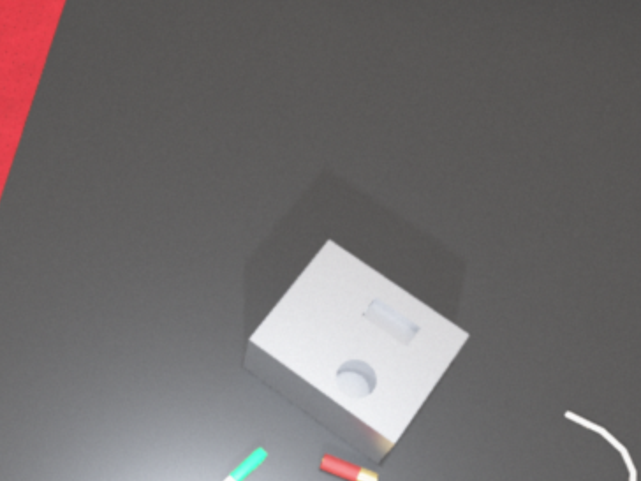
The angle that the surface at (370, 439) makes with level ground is 90 deg.
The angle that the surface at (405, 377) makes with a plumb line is 90 deg.
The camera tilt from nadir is 29 deg.
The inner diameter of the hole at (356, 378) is 3.6 cm.
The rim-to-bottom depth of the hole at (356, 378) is 3.3 cm.
